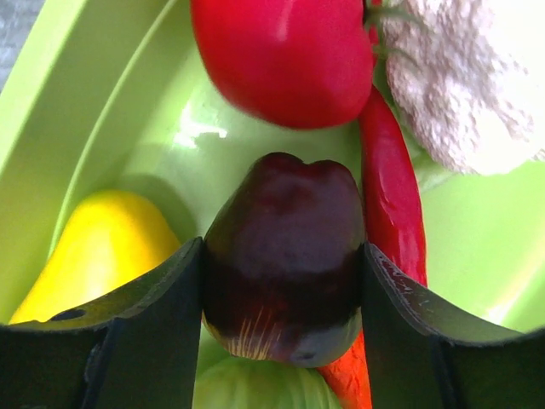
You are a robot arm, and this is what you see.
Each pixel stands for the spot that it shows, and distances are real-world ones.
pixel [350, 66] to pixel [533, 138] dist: 7.4 cm.
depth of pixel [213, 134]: 18.4 cm.
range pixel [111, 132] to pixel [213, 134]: 4.7 cm.
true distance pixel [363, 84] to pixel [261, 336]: 9.3 cm.
